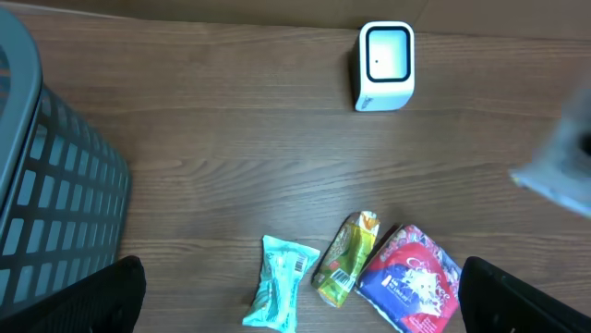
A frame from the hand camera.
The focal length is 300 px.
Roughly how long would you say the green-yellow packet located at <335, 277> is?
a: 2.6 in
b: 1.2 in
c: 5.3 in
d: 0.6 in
c: 5.3 in
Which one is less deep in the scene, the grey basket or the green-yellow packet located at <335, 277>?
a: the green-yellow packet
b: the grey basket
b: the grey basket
